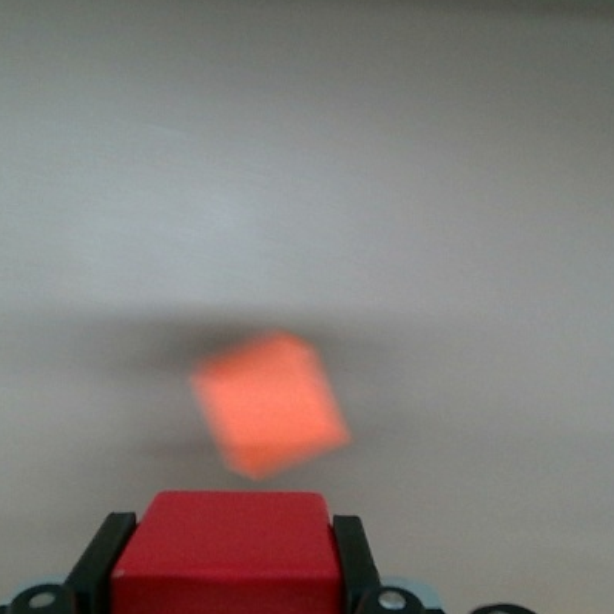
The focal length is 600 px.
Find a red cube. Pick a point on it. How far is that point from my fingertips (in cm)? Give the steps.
Where the fingertips would meet: at (232, 545), depth ~ 16.4 cm
Red cube: at (221, 582), depth ~ 12.1 cm
Forward = object depth - fingertip depth = 12.1 - 16.4 = -4.3 cm
Right of the fingertips ~ 0.0 cm
Down from the fingertips ~ -0.9 cm
Straight-line distance = sqrt(forward**2 + right**2 + down**2) = sqrt((-4.3)**2 + 0.0**2 + (-0.9)**2) = 4.4 cm
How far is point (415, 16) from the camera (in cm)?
31.1
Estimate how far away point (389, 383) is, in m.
0.326
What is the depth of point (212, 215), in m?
0.309
